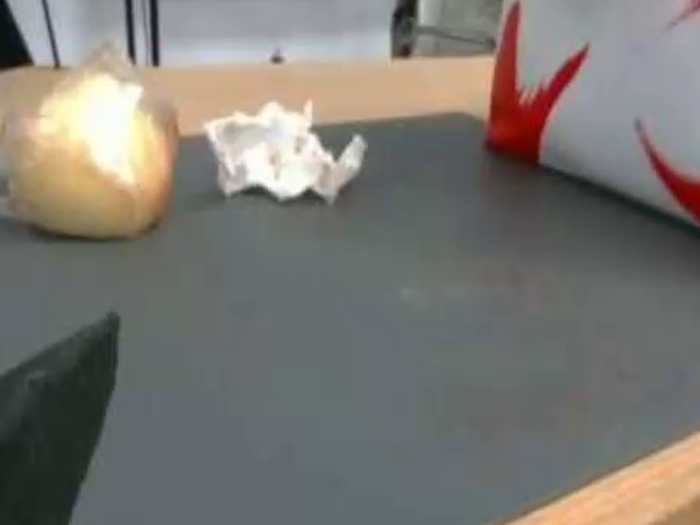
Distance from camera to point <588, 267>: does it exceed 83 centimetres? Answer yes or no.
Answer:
No
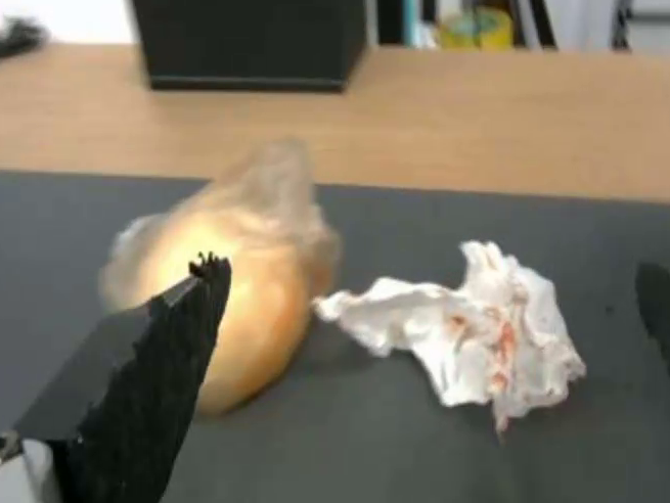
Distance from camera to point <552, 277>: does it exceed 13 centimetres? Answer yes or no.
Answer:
Yes
